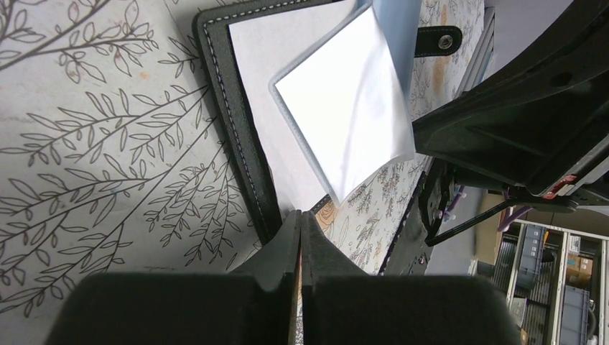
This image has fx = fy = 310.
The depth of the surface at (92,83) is 7.9 cm.
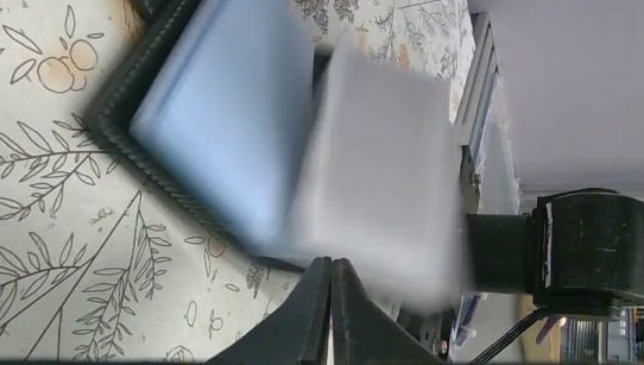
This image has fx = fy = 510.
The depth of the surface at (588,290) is 32.2 cm.
